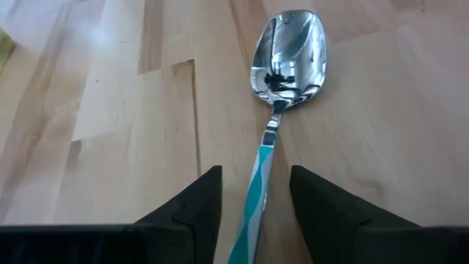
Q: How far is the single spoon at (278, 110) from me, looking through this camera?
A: It's roughly 114 millimeters from the lens.
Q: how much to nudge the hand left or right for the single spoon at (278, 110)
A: Probably 10 millimeters to the right.
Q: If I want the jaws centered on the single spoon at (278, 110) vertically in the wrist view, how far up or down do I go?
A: Estimate: 27 millimeters up.
